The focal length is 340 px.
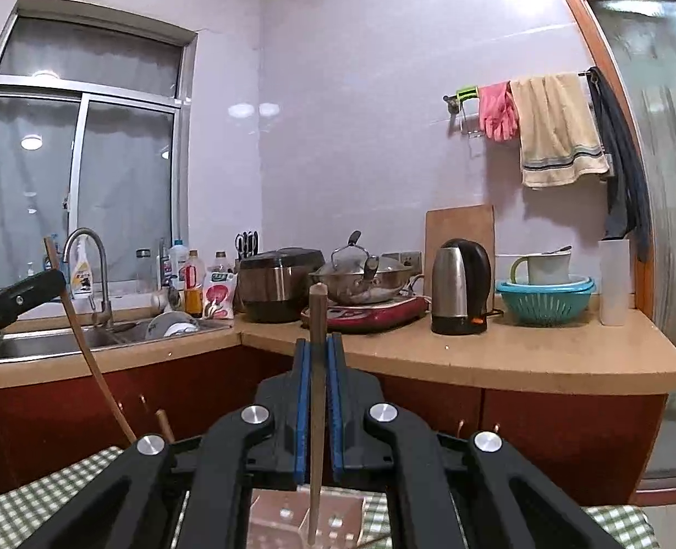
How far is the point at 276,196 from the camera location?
5.531 feet

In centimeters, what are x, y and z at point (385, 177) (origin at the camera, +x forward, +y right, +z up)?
(128.7, 18.9, 37.9)

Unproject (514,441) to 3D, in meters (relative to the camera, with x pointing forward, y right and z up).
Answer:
(0.511, 0.332, -0.309)

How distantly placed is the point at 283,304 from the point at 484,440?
41.18 inches

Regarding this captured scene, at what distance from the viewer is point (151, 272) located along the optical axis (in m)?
1.35

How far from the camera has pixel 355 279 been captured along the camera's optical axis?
92.9cm

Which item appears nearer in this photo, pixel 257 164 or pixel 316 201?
pixel 316 201

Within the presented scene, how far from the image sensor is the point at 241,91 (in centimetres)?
166.1

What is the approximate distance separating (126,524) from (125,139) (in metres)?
1.81

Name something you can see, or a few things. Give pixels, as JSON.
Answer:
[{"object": "darker chopstick", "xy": [317, 414]}]

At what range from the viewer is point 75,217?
109.5cm

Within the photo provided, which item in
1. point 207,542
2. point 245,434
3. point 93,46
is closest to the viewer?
point 207,542

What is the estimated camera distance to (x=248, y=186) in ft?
5.62

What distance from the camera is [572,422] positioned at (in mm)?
440

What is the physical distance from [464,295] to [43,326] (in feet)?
4.61

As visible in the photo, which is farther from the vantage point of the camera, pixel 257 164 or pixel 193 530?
pixel 257 164

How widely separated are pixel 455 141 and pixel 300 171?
2.548 ft

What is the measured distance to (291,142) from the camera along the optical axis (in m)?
1.60
